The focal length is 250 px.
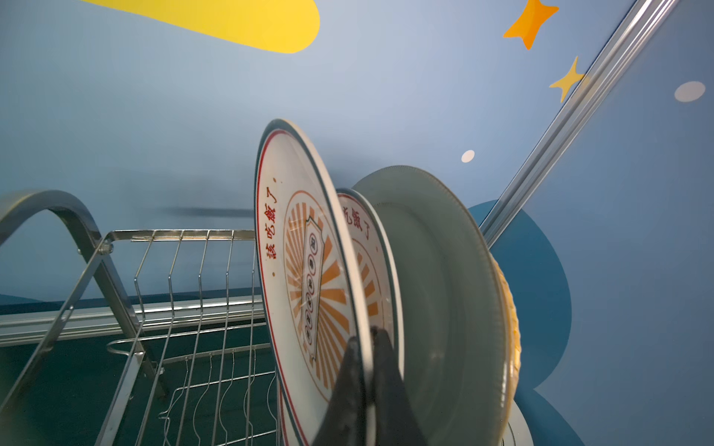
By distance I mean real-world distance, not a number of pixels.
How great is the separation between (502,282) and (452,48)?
322 millimetres

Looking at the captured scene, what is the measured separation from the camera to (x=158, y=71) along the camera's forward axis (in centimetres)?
26.5

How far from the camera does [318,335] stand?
177 mm

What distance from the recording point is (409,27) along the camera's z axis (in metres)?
0.307

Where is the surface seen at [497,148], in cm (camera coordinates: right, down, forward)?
(26.2, -9.8, 47.4)

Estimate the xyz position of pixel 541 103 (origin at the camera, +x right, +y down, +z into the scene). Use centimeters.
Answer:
(32.2, -16.5, 44.0)

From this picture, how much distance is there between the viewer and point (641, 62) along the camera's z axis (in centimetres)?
38.8

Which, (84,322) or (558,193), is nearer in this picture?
(84,322)

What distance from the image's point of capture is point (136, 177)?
0.324m

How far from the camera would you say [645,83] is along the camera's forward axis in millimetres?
385

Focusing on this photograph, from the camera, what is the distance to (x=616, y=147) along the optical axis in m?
0.414

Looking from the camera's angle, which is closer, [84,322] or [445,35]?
[445,35]

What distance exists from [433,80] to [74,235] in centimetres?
41.3

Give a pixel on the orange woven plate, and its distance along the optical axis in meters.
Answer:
[511, 320], 0.112 meters

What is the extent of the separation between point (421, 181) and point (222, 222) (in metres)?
0.346

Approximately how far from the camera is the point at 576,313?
0.455 m

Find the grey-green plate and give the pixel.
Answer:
(436, 290)

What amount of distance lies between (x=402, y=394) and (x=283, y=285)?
170 mm

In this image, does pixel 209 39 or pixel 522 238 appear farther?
pixel 522 238
